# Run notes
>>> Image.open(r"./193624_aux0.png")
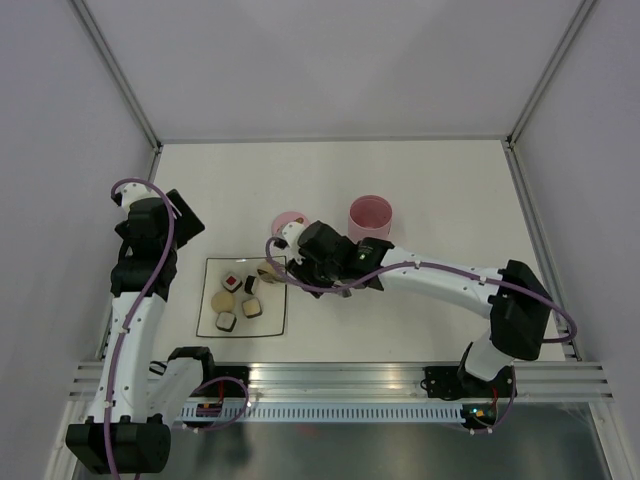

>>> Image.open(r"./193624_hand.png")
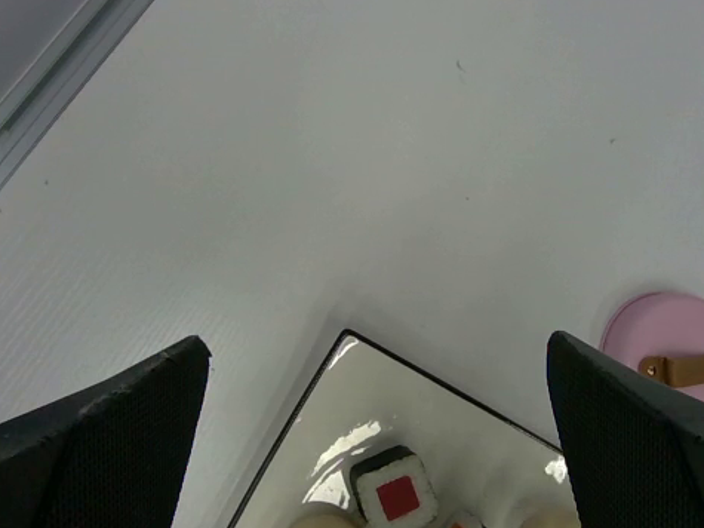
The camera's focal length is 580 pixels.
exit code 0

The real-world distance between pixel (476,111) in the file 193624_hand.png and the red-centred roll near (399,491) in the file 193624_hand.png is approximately 26.2 centimetres.
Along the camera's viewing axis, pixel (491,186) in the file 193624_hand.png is 40.7 centimetres out.
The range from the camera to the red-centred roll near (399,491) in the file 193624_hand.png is 32.9 centimetres.
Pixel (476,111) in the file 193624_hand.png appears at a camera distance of 41.5 centimetres.
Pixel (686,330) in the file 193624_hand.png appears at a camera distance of 38.9 centimetres.
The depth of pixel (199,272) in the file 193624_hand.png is 36.2 centimetres.
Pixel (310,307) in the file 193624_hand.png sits 37.0 centimetres from the camera.
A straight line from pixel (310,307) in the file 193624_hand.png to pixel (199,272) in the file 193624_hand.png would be 7.2 centimetres long.
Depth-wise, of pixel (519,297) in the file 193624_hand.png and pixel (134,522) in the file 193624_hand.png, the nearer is pixel (134,522) in the file 193624_hand.png.
